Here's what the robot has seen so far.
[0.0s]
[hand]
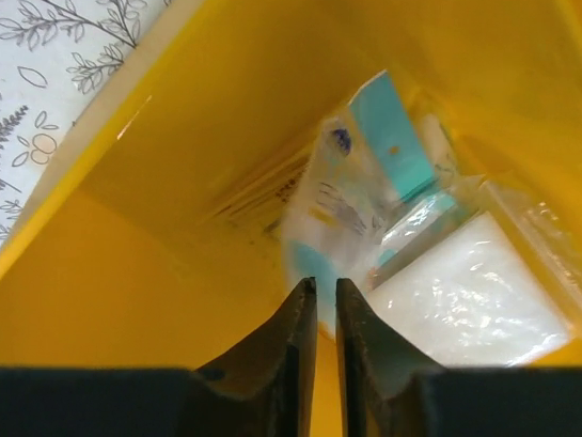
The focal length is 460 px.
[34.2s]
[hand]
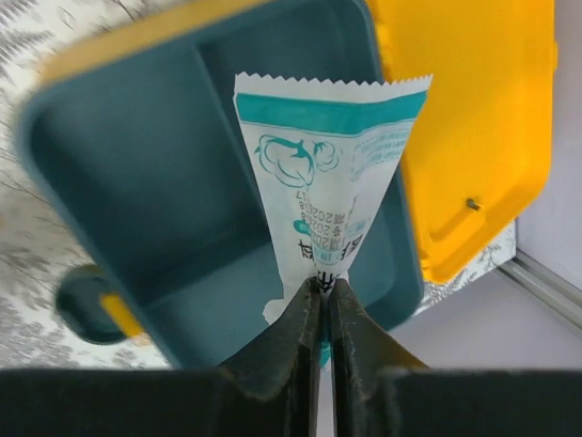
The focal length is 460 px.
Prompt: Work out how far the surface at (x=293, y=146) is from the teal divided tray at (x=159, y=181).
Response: ~0.121 m

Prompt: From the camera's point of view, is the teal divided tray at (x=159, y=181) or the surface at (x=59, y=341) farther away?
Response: the surface at (x=59, y=341)

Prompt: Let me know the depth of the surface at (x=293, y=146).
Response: ~0.118 m

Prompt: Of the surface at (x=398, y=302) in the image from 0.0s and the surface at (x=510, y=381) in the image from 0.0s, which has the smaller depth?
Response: the surface at (x=510, y=381) in the image from 0.0s

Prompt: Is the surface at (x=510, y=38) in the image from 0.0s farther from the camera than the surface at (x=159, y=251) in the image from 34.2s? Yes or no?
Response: no

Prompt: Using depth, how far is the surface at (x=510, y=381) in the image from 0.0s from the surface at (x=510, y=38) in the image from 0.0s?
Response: ~0.124 m

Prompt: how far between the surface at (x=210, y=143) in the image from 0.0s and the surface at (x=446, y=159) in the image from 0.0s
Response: ~0.113 m

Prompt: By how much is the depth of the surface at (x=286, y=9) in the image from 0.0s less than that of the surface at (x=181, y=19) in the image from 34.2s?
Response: 0.037 m

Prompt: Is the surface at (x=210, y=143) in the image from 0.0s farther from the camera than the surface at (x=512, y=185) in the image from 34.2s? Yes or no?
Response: no

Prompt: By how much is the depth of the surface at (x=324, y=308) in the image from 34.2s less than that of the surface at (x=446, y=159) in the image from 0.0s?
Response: 0.085 m

